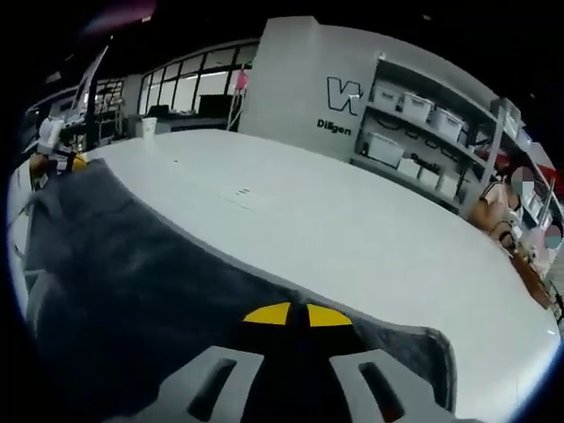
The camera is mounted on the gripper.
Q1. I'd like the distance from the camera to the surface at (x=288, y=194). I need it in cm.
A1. Approximately 29.6cm

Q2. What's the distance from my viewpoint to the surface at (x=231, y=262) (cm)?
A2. Approximately 14.5cm

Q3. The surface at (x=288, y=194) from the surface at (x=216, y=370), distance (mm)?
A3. Approximately 267mm

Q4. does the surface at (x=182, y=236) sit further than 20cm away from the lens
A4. No

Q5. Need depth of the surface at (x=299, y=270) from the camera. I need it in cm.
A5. Approximately 15.7cm

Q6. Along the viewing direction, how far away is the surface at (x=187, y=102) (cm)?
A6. Approximately 332.1cm

